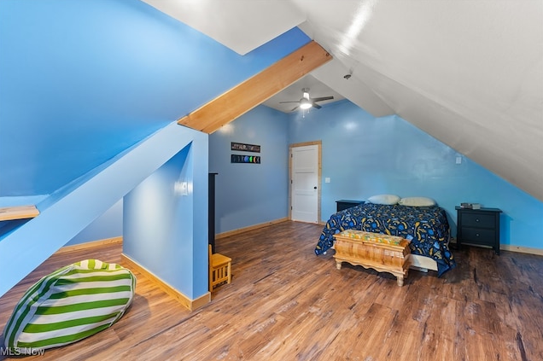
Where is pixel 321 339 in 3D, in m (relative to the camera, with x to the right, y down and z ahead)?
(0.39, 1.25, 1.68)

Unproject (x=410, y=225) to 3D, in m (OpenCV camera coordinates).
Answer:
(1.82, 0.59, 2.81)

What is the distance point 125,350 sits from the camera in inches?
62.0

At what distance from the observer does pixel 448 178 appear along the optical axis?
13.3 feet

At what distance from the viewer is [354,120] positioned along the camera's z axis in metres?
5.09

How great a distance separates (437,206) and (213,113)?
4398 mm

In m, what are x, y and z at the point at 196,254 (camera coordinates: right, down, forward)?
(-0.73, 0.73, 2.08)

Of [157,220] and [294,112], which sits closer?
[157,220]

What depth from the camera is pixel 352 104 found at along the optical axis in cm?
511

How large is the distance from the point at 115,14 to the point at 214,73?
2.46ft

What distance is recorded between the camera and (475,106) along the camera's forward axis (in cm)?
140

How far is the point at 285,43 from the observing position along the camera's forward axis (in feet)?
6.78

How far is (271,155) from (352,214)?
290 centimetres

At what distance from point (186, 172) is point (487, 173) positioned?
4.89 m

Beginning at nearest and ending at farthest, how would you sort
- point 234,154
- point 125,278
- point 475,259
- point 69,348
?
point 69,348 < point 125,278 < point 475,259 < point 234,154

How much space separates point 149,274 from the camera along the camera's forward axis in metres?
2.65

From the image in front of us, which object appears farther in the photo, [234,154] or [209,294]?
[234,154]

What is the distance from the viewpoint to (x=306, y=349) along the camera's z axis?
158 cm

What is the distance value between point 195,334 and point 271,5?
2441mm

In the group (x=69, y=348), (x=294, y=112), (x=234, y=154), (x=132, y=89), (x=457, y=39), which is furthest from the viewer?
(x=294, y=112)

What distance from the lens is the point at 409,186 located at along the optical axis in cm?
443

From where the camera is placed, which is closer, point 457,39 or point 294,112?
point 457,39

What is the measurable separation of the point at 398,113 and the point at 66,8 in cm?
466
